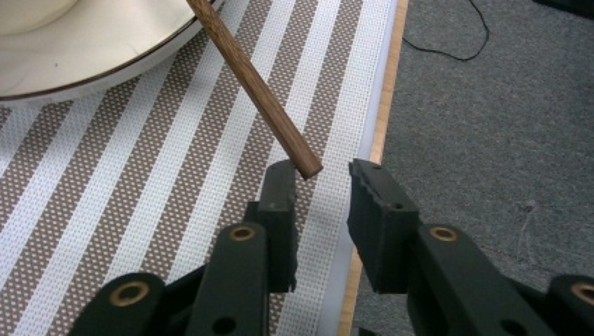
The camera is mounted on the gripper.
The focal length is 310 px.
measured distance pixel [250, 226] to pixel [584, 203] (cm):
112
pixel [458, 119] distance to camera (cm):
88
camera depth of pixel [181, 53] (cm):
14
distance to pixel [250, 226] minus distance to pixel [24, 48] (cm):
-6
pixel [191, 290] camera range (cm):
7
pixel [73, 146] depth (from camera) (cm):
13
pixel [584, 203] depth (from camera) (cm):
84
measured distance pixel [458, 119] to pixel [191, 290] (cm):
97
